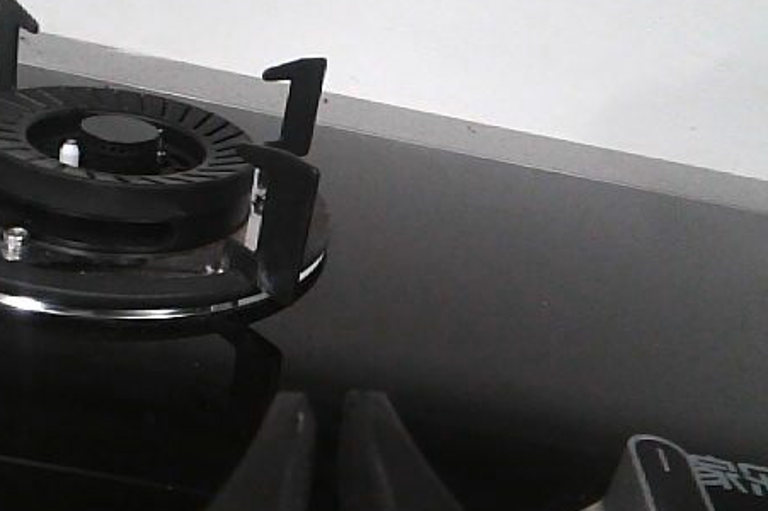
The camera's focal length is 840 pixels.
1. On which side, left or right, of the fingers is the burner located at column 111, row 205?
Left, judging by the image.
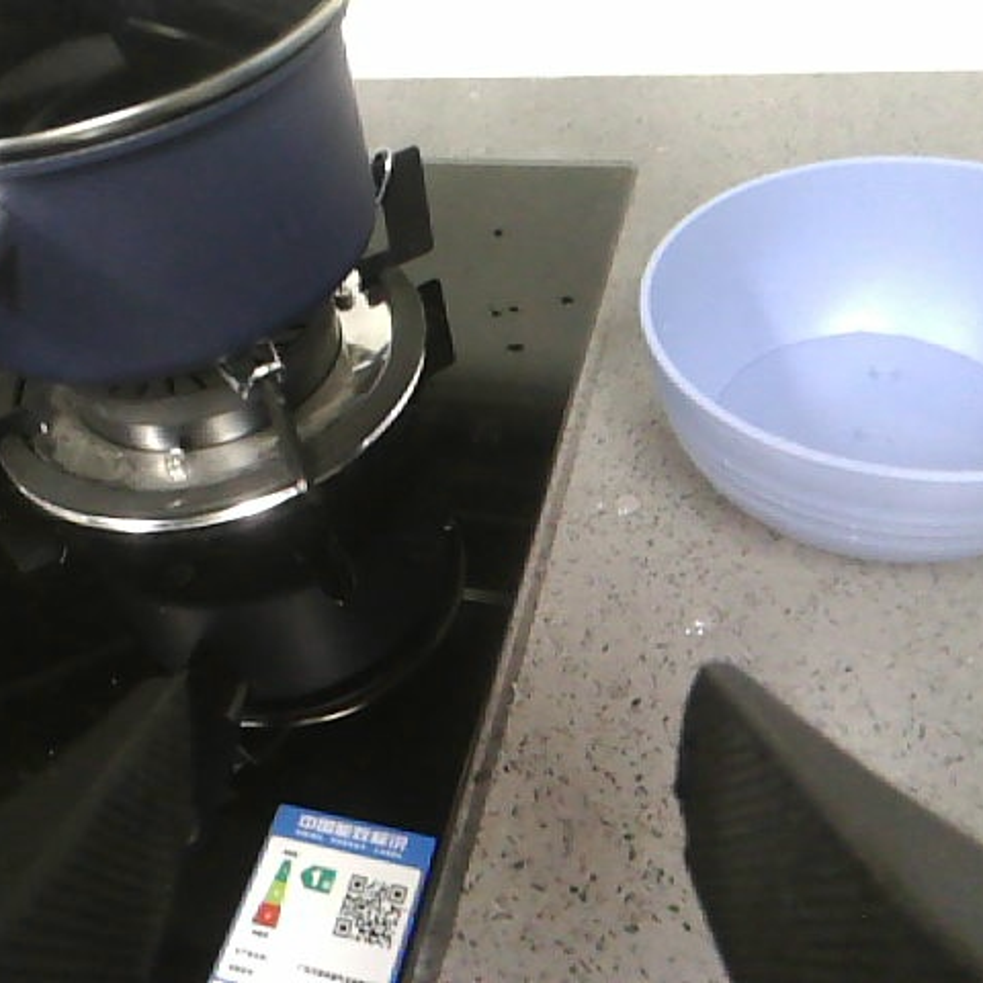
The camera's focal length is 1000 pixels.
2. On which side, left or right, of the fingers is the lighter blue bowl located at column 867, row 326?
Right, judging by the image.
